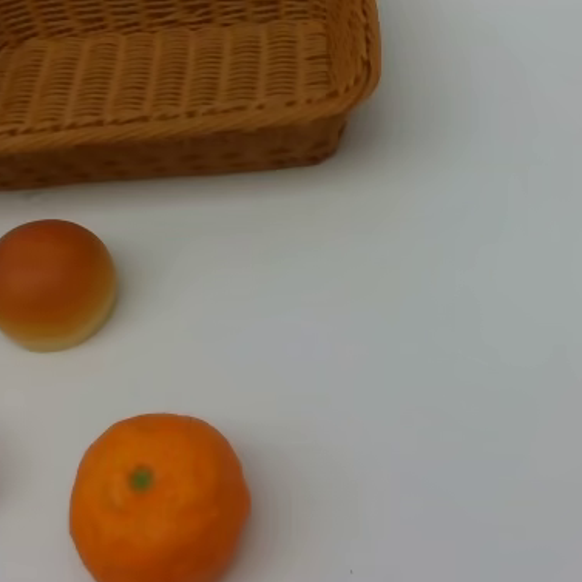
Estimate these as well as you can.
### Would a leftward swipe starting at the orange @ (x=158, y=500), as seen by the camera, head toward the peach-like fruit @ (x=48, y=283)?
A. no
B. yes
B. yes

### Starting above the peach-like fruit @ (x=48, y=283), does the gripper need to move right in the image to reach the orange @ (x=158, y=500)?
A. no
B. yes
B. yes

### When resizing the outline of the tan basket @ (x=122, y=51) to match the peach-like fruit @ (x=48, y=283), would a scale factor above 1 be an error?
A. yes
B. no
A. yes

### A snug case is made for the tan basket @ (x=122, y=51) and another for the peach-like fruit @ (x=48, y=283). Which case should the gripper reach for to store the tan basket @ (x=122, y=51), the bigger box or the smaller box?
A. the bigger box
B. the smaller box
A. the bigger box

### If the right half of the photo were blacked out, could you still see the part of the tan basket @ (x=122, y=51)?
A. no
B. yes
B. yes

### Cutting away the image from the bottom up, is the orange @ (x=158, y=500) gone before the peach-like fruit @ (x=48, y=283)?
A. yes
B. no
A. yes

